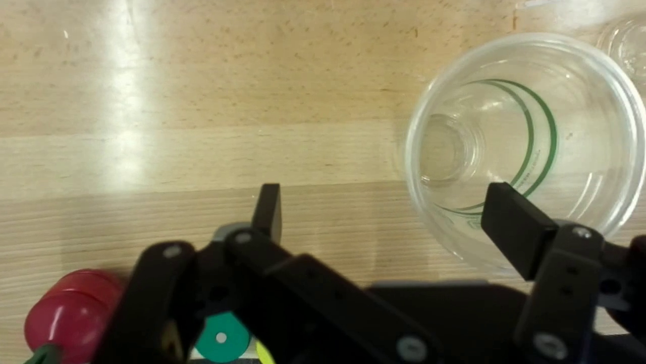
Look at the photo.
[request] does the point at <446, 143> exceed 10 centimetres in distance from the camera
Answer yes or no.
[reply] Yes
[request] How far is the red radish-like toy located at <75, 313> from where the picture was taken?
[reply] 21.7 centimetres
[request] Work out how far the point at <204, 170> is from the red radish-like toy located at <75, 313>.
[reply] 11.2 centimetres
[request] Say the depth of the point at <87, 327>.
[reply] 21.7 centimetres
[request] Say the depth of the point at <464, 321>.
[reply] 8.2 centimetres
